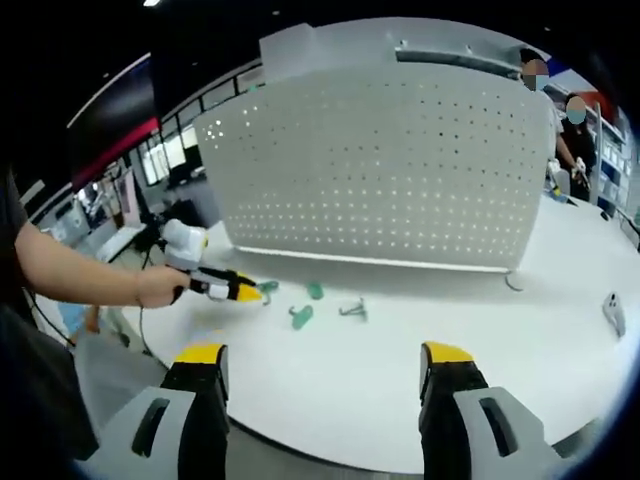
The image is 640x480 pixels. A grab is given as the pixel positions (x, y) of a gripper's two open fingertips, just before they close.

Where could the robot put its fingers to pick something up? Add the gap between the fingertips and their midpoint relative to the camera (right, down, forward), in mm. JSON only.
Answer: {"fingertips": [[291, 317], [315, 319]], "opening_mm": 42, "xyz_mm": [-34, 115, 331]}

